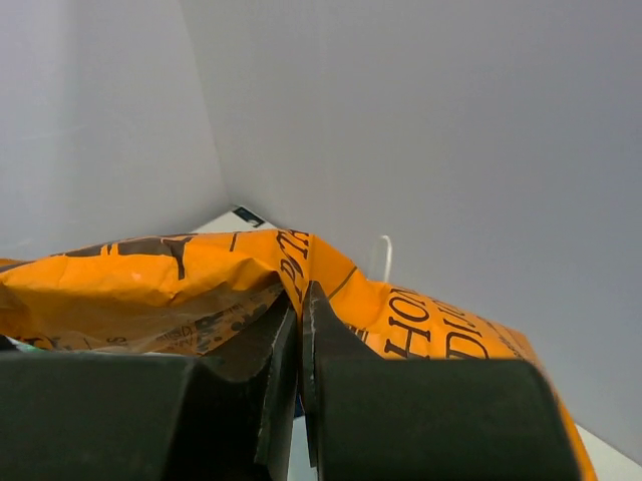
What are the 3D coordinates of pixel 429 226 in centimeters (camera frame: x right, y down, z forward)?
(17.7, -3.2, 64.1)

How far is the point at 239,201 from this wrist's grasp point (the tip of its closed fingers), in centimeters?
97.3

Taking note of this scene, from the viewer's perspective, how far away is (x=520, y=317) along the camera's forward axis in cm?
59.5

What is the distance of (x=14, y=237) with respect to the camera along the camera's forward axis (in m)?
0.771

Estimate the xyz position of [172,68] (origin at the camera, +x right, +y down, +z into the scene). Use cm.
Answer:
(-32.3, -38.4, 84.2)

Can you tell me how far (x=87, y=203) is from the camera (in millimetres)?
840

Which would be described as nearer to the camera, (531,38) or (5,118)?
(531,38)

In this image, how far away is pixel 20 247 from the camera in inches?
30.93

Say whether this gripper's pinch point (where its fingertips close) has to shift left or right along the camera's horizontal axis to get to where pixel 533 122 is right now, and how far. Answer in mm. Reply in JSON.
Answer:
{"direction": "right", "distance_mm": 249}

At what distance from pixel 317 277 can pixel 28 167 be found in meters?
0.826

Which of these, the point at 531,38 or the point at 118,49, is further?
the point at 118,49

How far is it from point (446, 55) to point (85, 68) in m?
0.656

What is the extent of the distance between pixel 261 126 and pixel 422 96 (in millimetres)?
406

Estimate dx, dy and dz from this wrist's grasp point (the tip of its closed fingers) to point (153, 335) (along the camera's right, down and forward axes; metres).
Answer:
(-0.050, 0.013, -0.017)

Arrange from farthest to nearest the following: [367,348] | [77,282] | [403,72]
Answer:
[403,72] > [77,282] > [367,348]

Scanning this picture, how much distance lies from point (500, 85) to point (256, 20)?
45.0 cm

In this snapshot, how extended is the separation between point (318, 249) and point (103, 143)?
0.828m

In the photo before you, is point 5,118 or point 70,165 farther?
point 70,165

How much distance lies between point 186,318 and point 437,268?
599mm

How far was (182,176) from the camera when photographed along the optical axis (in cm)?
97.2

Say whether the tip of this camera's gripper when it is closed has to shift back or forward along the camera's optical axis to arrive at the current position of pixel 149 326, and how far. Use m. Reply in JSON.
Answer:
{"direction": "back", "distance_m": 0.020}

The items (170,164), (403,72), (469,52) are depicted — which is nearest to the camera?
(469,52)

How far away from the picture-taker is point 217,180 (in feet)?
3.459

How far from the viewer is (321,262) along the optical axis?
0.150 metres

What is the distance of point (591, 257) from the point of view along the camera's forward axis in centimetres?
47.0

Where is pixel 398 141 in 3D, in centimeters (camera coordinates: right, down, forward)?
(11.8, -16.0, 60.0)

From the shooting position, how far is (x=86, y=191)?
0.828m
